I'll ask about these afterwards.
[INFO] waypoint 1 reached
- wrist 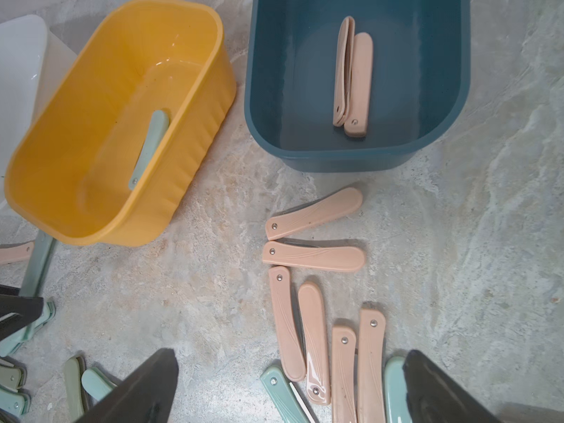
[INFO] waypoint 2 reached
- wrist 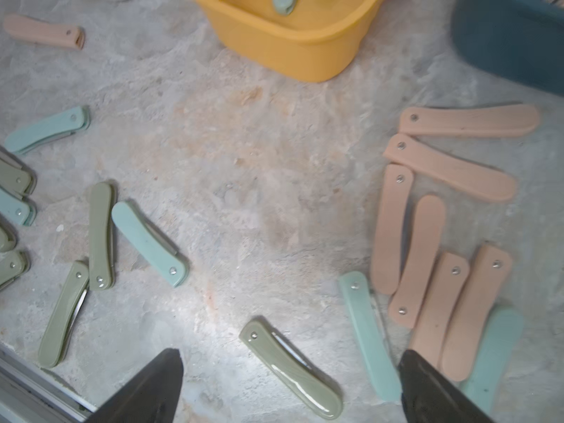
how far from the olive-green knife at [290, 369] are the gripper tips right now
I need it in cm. 12.7
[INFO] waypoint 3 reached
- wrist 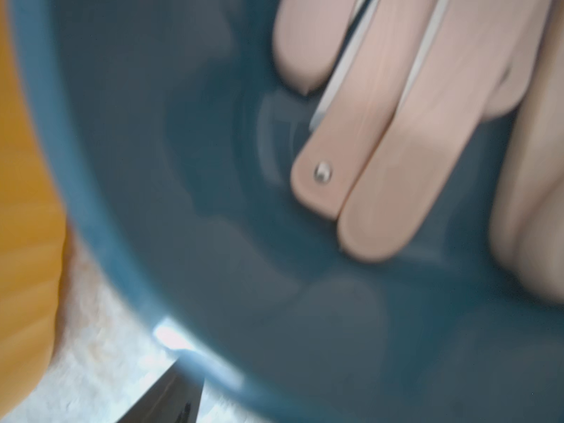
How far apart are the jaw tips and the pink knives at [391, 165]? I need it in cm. 7.7
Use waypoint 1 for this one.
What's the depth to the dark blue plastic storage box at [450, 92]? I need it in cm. 17.4
